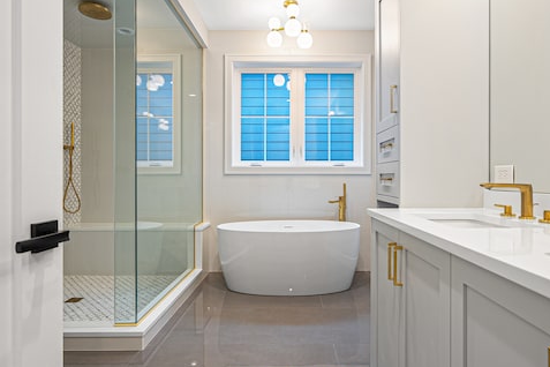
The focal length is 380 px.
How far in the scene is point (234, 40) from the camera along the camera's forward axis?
163 inches

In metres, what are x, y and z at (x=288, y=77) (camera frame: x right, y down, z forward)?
(0.16, -1.18, 4.23)

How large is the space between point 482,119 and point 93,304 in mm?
2760

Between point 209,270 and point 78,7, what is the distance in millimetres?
2661

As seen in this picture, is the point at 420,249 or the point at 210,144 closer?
the point at 420,249

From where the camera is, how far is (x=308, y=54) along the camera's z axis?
13.3ft

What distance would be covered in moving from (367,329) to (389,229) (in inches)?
52.1

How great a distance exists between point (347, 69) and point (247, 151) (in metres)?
1.43

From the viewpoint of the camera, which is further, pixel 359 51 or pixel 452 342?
pixel 359 51

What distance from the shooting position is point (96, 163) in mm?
2837

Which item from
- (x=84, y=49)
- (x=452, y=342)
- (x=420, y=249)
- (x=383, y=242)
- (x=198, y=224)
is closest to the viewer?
(x=452, y=342)

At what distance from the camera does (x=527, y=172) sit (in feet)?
5.23

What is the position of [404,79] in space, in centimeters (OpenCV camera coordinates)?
(61, -49, 178)

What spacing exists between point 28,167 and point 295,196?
341 cm

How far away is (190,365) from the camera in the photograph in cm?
207

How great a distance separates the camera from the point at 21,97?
0.74m

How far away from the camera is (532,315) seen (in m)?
0.59

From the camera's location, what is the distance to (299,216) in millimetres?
4087

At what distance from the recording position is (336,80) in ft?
13.9

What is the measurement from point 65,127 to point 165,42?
1139mm

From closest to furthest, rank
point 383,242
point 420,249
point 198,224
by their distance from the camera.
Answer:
point 420,249 < point 383,242 < point 198,224

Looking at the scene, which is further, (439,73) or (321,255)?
(321,255)

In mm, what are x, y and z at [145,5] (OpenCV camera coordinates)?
(-856, -1184, 2551)
